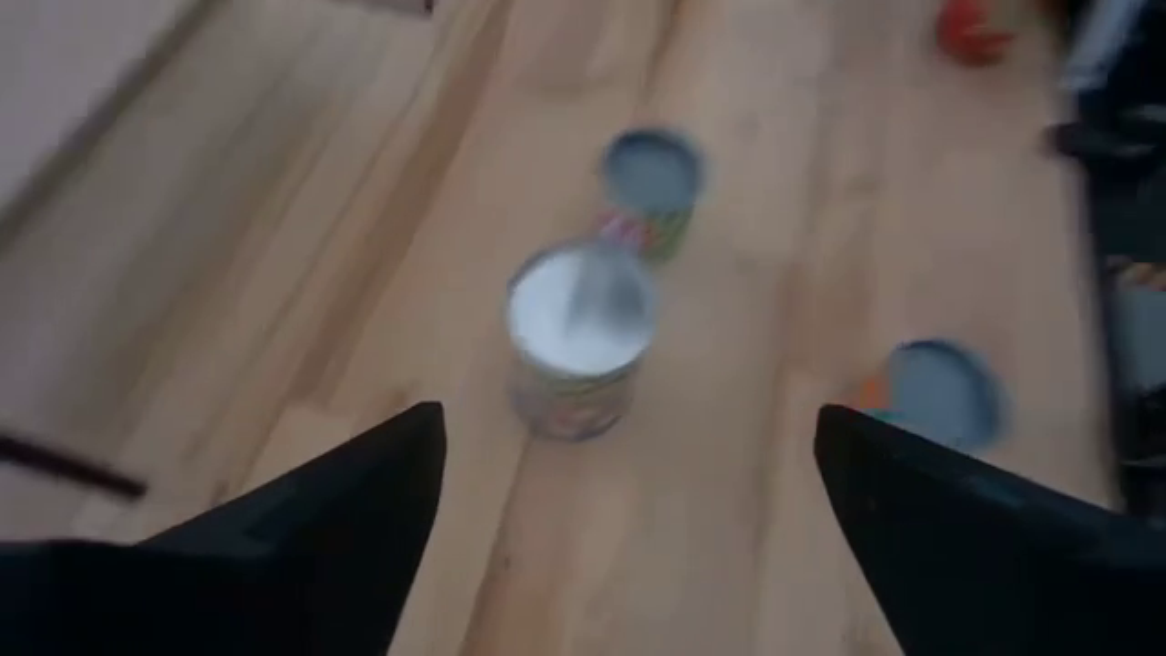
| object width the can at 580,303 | 0.060 metres |
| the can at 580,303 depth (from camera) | 0.256 metres |
